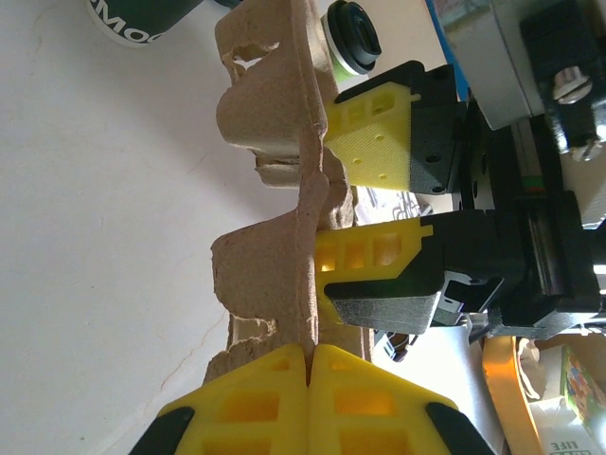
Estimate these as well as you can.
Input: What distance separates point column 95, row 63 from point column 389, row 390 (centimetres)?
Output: about 35.3 cm
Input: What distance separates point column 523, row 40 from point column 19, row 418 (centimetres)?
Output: about 31.0 cm
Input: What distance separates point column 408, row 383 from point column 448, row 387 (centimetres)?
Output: about 71.2 cm
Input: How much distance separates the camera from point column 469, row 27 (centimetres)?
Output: about 6.9 cm
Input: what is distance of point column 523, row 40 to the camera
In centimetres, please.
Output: about 6.7 cm
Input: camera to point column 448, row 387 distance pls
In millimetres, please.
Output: about 683 mm
